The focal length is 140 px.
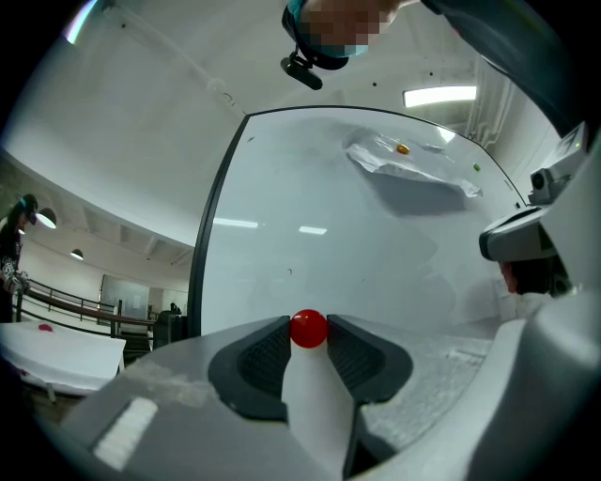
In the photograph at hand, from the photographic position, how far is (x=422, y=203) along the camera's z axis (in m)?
0.177

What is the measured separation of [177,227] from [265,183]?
2488 mm

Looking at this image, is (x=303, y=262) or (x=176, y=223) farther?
(x=176, y=223)

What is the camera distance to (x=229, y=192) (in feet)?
0.654

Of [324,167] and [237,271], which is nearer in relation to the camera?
[237,271]

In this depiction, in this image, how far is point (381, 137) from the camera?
24.8cm

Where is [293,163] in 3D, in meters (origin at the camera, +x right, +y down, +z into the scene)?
(-0.018, -0.131, 0.219)

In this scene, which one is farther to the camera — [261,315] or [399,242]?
[399,242]

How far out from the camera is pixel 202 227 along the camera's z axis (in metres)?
0.169

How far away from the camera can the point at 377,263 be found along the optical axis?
0.144 m

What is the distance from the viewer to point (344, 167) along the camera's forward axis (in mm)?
210

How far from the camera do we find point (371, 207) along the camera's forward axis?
176 mm

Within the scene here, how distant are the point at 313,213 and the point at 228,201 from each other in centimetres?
12.7

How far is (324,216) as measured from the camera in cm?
17.2

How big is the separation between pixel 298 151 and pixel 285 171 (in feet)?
0.200

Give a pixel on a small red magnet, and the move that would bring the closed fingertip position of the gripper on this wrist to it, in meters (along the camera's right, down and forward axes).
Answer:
(308,328), offset (-0.005, 0.015, -0.009)

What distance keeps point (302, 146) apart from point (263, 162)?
8.5 cm

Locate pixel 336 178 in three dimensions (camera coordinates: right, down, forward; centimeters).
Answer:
(4.9, -9.7, 20.0)
